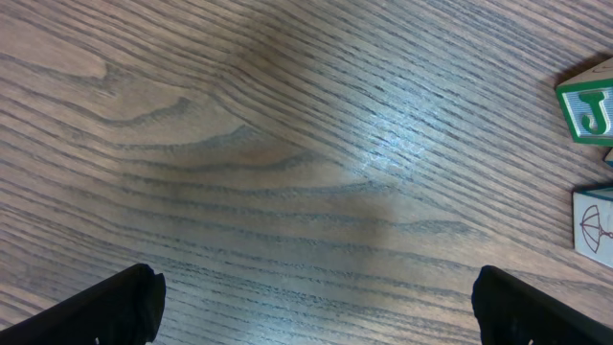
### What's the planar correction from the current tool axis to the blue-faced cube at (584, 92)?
11.5 cm right / 4.6 cm up

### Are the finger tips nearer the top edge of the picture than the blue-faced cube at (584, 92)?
no

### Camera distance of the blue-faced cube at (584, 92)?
~12.6 cm

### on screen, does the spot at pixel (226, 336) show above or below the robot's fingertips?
below

